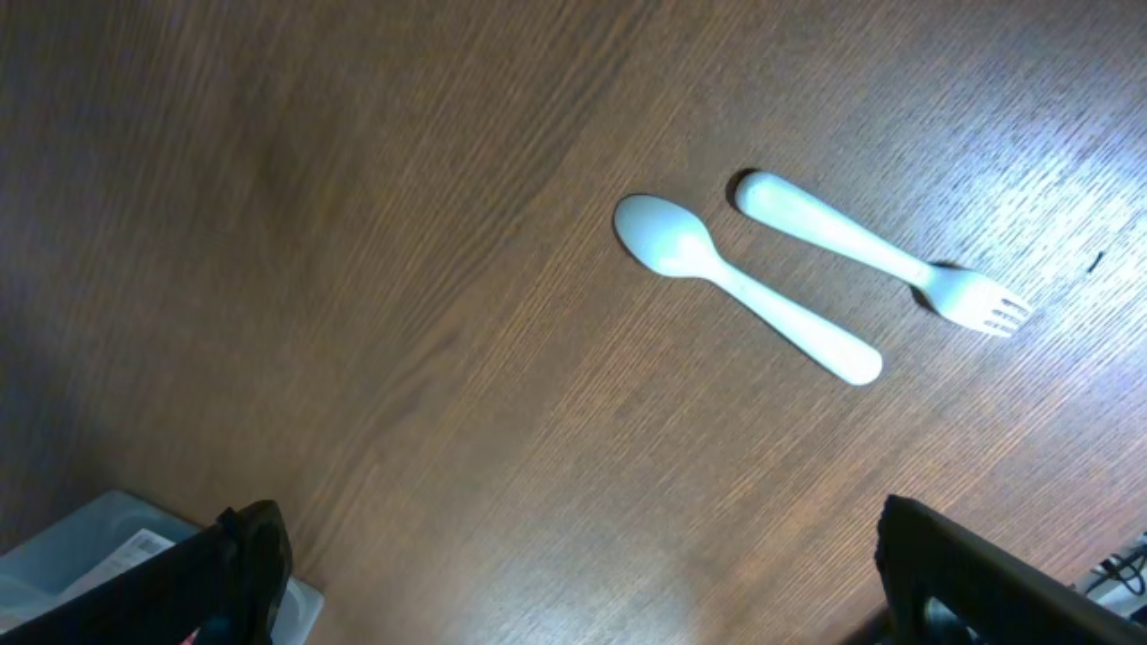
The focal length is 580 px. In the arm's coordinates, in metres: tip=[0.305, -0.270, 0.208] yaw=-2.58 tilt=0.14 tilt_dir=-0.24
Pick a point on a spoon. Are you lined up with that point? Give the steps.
Spoon: at (664, 233)
Spot straight below the gripper: (612, 253)
Offset right in the image ≈ 0.024 m
Offset up in the image ≈ 0.012 m
Image right, in the arm's axes = (cos(yaw), sin(yaw)) = (cos(-2.58), sin(-2.58)) = (-0.846, -0.533)
Image up, in the arm's axes = (-sin(yaw), cos(yaw)) = (0.533, -0.846)
Move = offset right × image right + offset up × image up = 0.024 × (-0.846, -0.533) + 0.012 × (0.533, -0.846) = (-0.014, -0.023) m
New position = tip + move = (0.305, -0.270) + (-0.014, -0.023) = (0.291, -0.293) m
Length of the move = √((-0.014)² + (-0.023)²) = 0.027 m
Lined up (within 0.02 m)? 0.027 ≥ 0.02, so no
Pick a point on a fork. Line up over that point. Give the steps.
Fork: at (974, 301)
Spot straight below the gripper: (612, 253)
Offset right in the image ≈ 0.174 m
Offset up in the image ≈ -0.018 m
Image right, in the arm's axes = (cos(yaw), sin(yaw)) = (cos(-2.58), sin(-2.58)) = (-0.846, -0.533)
Image up, in the arm's axes = (-sin(yaw), cos(yaw)) = (0.533, -0.846)
Move = offset right × image right + offset up × image up = 0.174 × (-0.846, -0.533) + (-0.018) × (0.533, -0.846) = (-0.157, -0.078) m
New position = tip + move = (0.305, -0.270) + (-0.157, -0.078) = (0.148, -0.348) m
Length of the move = √((-0.157)² + (-0.078)²) = 0.175 m
Lined up before moving (within 0.02 m)? 0.175 ≥ 0.02, so no
